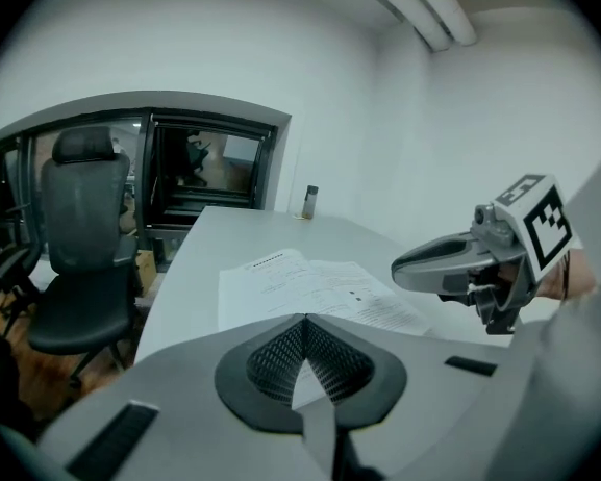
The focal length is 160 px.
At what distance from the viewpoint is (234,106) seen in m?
0.734

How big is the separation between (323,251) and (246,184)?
1.296 m

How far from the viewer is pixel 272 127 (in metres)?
0.998

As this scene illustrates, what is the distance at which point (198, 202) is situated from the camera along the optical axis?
1.362 meters

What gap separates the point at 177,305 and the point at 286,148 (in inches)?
37.20

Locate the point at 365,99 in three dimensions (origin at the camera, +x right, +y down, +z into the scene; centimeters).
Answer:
(49.1, -108.9, 91.1)

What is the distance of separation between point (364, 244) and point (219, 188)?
137.9cm

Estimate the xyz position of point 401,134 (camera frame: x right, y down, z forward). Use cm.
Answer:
(65.3, -68.8, 79.8)

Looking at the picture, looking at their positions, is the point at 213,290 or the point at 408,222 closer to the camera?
the point at 213,290

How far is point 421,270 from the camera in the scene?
123 mm

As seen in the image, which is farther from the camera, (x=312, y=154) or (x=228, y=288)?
(x=312, y=154)

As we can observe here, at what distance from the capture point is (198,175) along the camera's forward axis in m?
1.258

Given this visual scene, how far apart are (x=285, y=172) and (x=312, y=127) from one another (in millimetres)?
351

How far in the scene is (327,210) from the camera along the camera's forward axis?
1145 mm

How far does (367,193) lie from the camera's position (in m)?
1.070

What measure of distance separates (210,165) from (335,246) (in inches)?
55.19

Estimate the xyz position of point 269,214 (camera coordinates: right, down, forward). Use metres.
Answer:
(-0.171, -0.140, 0.846)

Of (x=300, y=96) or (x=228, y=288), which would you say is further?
(x=300, y=96)

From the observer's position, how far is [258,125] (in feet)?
3.154

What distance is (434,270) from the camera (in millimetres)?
112

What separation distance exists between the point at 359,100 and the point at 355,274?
1293mm

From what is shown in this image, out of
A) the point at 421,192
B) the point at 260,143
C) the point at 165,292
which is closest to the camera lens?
the point at 165,292

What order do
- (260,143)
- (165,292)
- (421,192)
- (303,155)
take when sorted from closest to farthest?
(165,292)
(421,192)
(303,155)
(260,143)
